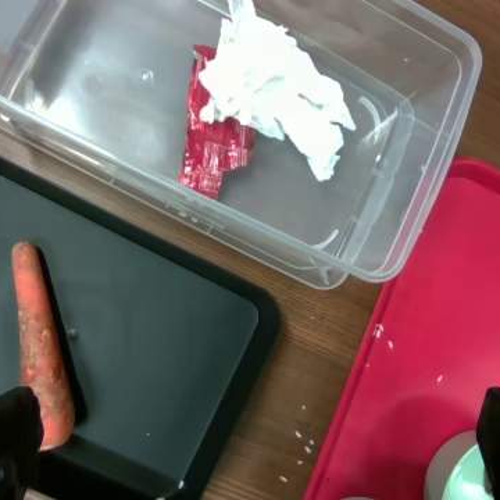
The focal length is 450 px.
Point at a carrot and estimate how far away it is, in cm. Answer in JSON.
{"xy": [45, 377], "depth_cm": 30.8}
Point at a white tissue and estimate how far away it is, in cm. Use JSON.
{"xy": [267, 85], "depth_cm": 34.2}
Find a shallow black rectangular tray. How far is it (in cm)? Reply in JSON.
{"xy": [171, 324], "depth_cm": 35.3}
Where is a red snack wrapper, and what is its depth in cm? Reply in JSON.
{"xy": [217, 140], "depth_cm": 34.8}
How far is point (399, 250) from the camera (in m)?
0.283
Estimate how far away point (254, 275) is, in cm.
36.9
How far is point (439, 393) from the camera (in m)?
0.385
